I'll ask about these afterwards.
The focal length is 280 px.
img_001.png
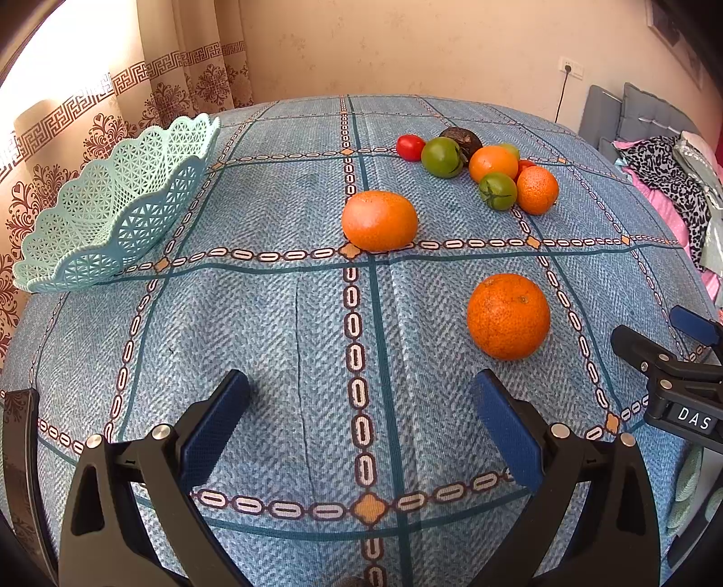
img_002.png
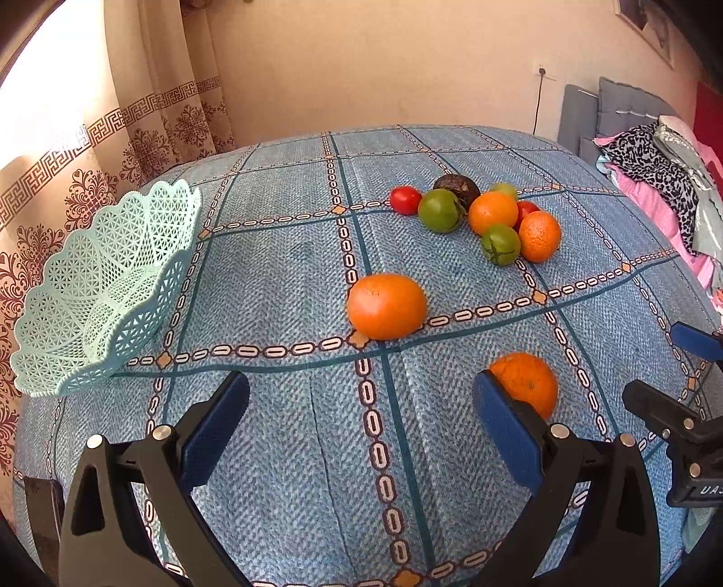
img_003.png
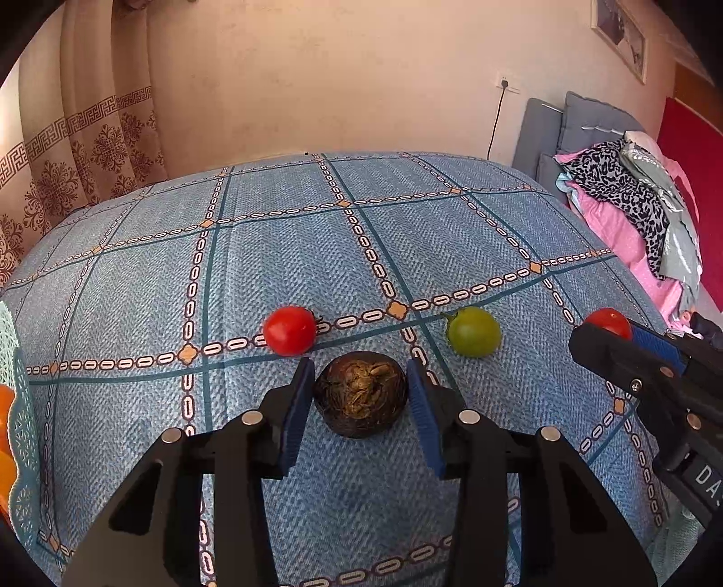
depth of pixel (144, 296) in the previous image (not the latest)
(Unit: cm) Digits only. 17.5
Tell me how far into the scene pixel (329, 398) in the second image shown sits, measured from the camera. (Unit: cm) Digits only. 13.3
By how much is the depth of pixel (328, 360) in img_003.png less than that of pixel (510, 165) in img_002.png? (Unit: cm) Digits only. 14.5
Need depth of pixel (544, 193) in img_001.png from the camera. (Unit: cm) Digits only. 16.2
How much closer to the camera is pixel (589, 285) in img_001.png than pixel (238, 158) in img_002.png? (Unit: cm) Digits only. 21.6
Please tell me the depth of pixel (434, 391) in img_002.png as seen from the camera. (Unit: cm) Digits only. 13.0
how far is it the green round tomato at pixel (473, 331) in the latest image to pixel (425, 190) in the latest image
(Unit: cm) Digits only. 19.4
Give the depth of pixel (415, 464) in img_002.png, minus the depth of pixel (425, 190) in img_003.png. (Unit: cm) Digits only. -17.0
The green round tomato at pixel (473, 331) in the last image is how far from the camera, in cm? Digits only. 13.7
